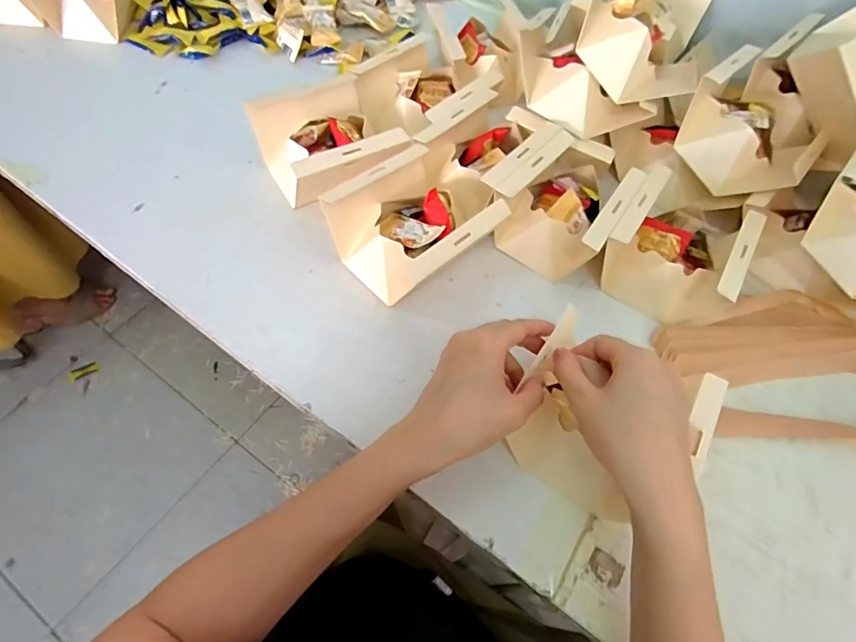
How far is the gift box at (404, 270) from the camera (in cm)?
47.1
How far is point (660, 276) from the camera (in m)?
0.44
